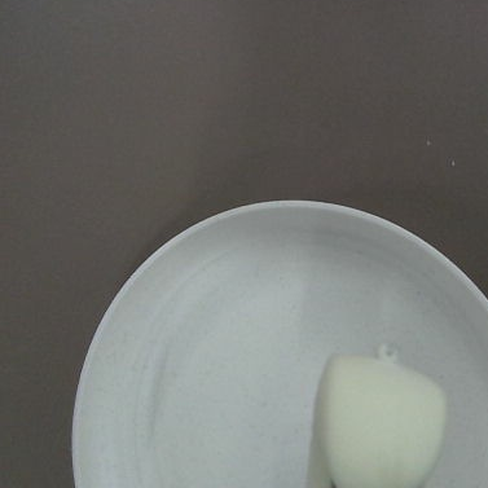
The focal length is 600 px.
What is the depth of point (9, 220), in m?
0.32
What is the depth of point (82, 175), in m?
0.32
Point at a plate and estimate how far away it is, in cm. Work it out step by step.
Pixel: (206, 359)
Edges: (311, 202), (311, 436)
Size in the image = 436 − 202 = 234 px
Physical size ≈ 10.2 cm
Depth = focal length × physical size / size in the image = 600 × 10.2 / 234 = 26.2 cm
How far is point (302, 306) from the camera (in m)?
0.27
